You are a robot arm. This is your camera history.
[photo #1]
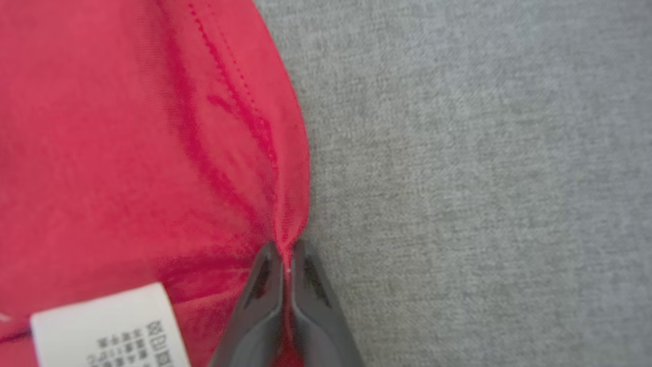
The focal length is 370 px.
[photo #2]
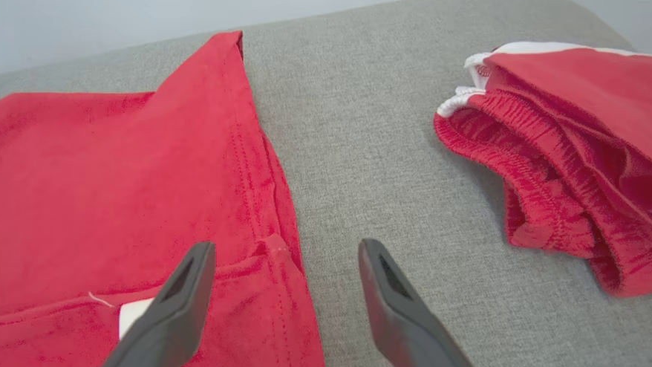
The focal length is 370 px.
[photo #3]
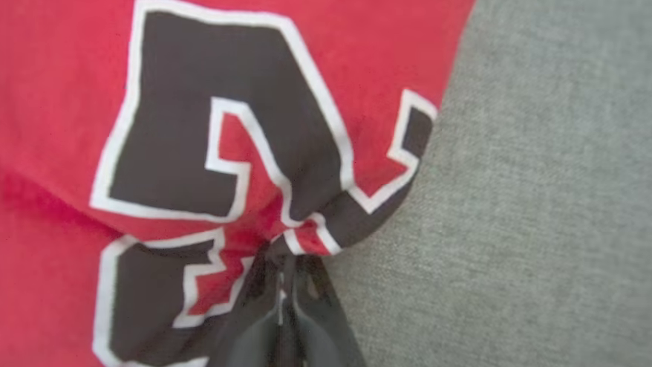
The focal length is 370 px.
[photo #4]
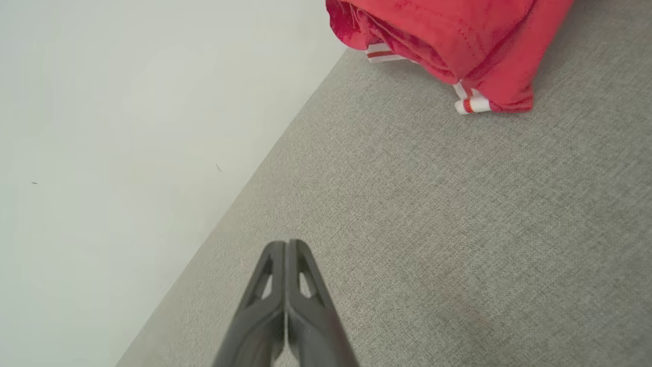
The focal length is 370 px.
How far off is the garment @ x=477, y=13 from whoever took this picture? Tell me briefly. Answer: The depth is 202 mm.
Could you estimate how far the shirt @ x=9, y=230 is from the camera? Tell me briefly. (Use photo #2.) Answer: Looks like 192 mm.
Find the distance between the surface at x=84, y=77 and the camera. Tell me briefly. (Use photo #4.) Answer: Approximately 541 mm.
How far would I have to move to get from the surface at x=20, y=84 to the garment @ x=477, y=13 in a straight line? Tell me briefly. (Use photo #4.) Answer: They're about 614 mm apart.
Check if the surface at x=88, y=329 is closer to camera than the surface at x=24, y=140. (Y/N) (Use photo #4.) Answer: N
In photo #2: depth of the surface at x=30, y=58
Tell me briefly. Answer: About 487 mm from the camera.
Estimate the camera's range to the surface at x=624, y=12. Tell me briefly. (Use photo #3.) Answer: The depth is 114 mm.
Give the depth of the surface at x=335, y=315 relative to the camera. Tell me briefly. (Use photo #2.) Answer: It's roughly 159 mm from the lens.
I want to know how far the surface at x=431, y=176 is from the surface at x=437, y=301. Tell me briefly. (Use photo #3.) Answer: Looks like 35 mm.
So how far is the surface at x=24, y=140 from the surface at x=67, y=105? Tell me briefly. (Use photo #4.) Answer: Just about 90 mm.
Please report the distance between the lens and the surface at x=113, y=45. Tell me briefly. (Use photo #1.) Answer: 110 mm from the camera.
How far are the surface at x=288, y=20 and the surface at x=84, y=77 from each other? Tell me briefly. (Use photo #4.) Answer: About 316 mm, straight-line.
